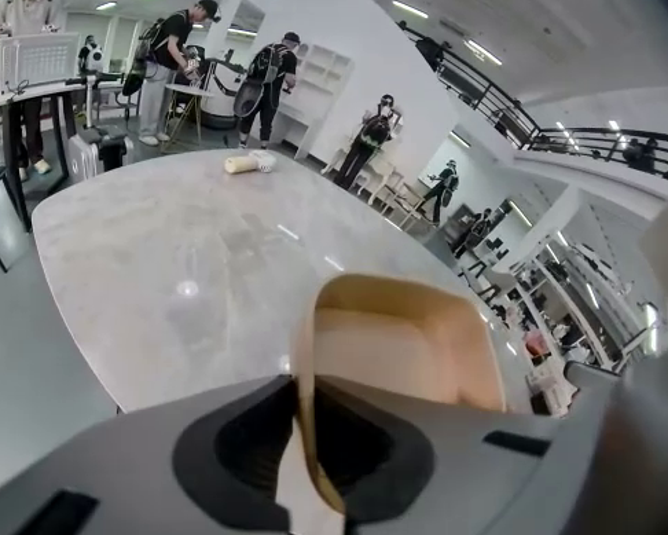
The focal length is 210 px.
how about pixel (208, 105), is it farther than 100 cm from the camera yep
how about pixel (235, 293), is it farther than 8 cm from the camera yep
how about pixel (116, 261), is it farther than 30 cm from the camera nope
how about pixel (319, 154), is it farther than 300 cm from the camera yep
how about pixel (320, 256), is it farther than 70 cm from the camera nope
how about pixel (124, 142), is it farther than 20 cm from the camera yep
